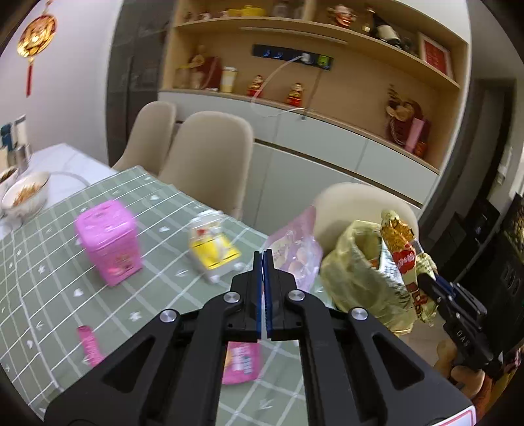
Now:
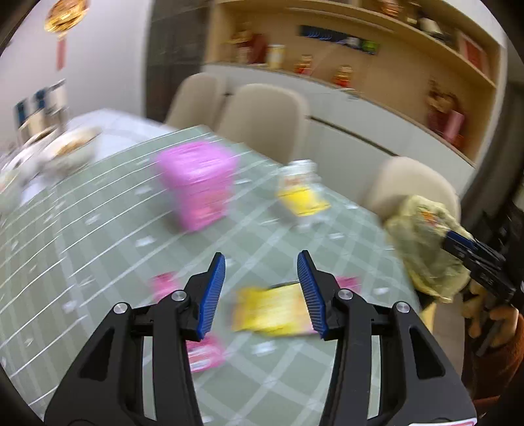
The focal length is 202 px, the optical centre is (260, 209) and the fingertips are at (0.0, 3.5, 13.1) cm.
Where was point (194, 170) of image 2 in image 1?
[100, 236]
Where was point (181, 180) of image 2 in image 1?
[89, 246]
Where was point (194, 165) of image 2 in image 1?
[101, 230]
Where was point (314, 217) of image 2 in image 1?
[225, 266]
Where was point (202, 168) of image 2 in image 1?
[107, 233]
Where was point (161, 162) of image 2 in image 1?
[78, 225]
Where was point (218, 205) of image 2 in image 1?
[127, 262]
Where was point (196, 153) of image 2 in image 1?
[104, 217]
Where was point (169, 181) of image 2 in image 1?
[84, 243]
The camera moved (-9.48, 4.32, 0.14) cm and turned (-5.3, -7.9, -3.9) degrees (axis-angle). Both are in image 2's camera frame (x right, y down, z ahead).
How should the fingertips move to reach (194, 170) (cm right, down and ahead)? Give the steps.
Match in image 1: (100, 236)
Lens distortion: too large to triangulate
Depth ≈ 19.5 cm
Right of the camera ≈ -6.8 cm
Down from the camera ≈ -3.9 cm
Offset = (right, down, depth) − fingertips = (-6.8, -3.9, 19.5) − (0.0, 3.5, 13.1) = (-6.8, -7.4, 6.4) cm
If I closed now, would that point be between the fingertips? no
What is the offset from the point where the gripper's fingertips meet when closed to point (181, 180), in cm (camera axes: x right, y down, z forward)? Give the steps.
Match in image 1: (89, 246)
Lens distortion: too large to triangulate
Depth ≈ 18.7 cm
Right of the camera ≈ -7.8 cm
Down from the camera ≈ -2.9 cm
Offset = (right, down, depth) − fingertips = (-7.8, -2.9, 18.7) − (0.0, 3.5, 13.1) = (-7.8, -6.4, 5.6) cm
If I closed now, would that point be between the fingertips? no
